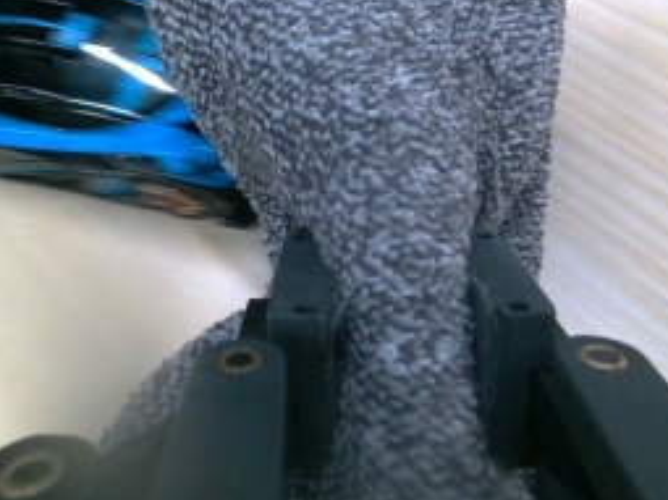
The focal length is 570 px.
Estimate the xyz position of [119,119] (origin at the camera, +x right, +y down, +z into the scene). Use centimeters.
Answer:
(-5.4, -3.3, 14.2)

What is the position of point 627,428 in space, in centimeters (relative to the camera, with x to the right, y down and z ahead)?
(3.0, 1.8, 5.8)

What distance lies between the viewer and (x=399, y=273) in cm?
8.0

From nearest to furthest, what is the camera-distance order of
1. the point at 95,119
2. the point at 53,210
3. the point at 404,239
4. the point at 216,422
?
the point at 216,422, the point at 404,239, the point at 95,119, the point at 53,210

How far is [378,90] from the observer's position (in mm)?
86

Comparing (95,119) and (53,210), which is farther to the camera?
(53,210)

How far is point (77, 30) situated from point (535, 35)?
0.114 m

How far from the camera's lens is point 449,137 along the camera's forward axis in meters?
0.086

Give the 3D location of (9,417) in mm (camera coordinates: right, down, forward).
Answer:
(-81, 42, 143)

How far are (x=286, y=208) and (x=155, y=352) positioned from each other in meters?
0.069

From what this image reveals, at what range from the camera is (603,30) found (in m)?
0.160

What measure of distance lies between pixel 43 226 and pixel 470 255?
129mm

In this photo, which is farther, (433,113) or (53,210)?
(53,210)

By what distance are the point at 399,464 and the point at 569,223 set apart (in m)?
0.090

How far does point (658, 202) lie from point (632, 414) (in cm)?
9.7

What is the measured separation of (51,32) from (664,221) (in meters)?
0.161

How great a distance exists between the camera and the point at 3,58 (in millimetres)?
146

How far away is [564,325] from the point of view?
0.428 feet

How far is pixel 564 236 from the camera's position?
0.455ft

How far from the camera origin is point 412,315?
78 mm

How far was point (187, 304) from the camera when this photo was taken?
0.483 feet

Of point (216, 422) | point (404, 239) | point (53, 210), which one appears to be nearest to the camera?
point (216, 422)

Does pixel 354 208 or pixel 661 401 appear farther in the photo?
pixel 354 208
